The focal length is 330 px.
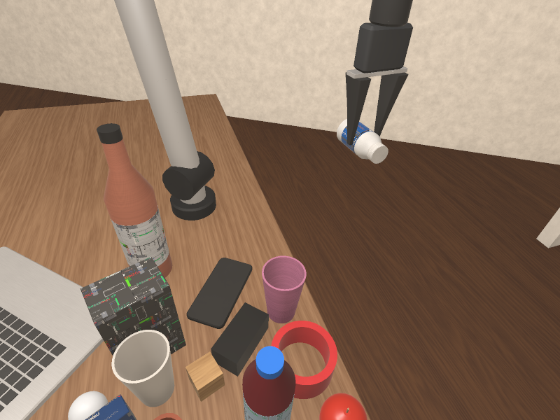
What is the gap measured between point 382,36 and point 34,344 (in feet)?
2.224

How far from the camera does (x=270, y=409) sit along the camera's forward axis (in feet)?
1.192

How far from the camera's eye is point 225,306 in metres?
0.590

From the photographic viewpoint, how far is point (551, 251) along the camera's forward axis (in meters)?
1.907

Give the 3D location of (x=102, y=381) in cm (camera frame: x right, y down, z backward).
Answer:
(-26.3, 25.4, -49.4)

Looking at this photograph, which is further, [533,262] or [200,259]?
[533,262]

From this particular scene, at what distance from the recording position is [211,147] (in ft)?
3.380

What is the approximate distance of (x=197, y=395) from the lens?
48.0 centimetres

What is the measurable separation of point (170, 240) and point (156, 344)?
0.959 feet

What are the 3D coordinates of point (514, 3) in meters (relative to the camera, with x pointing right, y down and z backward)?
(1.490, -1.317, -2.118)

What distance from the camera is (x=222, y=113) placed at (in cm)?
122.0

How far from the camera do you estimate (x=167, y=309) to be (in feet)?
1.522

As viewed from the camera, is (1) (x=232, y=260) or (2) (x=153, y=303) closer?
(2) (x=153, y=303)

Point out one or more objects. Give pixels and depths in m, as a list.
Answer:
- bottle [364, 143]: 0.511 m
- ball [87, 405]: 0.427 m
- cup [283, 278]: 0.581 m

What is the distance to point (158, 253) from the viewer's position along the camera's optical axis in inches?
23.57

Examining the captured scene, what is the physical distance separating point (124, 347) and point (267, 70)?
8.785ft

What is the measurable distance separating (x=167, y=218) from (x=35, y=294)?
0.283m

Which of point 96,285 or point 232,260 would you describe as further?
point 232,260
